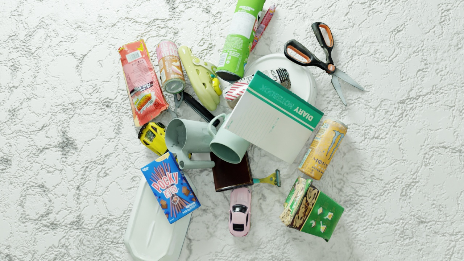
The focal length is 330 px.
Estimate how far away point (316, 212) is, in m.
0.709
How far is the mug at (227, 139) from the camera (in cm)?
80.1
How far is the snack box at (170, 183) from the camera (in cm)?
82.0
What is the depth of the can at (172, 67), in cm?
85.5
